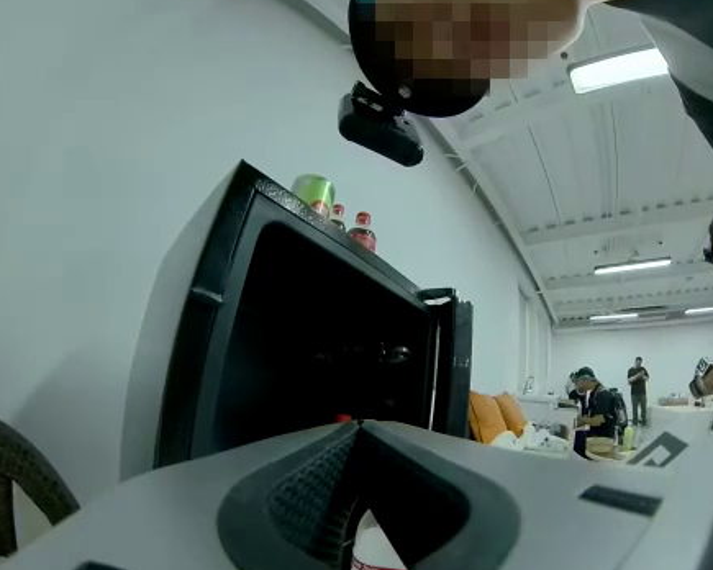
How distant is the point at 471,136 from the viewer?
168.9cm

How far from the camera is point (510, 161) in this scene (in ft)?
6.467

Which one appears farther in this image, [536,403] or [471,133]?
[536,403]

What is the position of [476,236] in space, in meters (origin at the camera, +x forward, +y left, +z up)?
(2.112, -1.091, 0.451)

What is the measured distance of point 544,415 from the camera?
2.044m

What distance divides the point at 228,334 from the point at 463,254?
194.7 cm

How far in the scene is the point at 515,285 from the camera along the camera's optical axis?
2990mm

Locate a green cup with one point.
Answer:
(313, 190)

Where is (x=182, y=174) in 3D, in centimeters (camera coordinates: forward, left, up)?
(61.0, 51.0, 33.3)

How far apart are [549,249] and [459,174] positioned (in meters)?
2.054

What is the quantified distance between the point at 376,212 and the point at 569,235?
281.6 cm

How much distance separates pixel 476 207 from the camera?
226.4cm

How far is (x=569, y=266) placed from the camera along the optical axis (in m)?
3.201

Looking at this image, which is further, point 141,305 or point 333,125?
point 333,125

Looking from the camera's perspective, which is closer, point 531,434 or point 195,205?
point 195,205

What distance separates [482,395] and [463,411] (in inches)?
58.84

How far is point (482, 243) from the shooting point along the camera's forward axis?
2.231m

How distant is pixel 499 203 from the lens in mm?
2260
